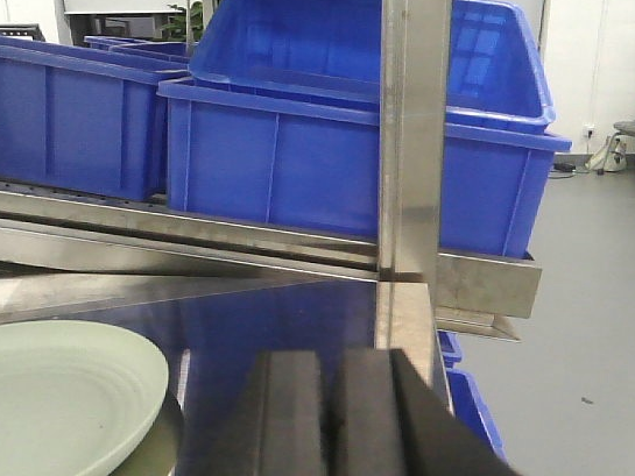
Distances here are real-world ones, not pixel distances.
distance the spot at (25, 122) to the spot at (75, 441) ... 516 mm
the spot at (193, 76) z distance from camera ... 636 mm
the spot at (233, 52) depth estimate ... 786 mm
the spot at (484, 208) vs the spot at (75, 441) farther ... the spot at (484, 208)
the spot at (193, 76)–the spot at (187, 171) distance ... 108 mm
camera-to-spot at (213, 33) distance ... 707 mm
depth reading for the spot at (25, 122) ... 740 mm
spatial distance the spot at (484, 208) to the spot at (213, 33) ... 387 mm
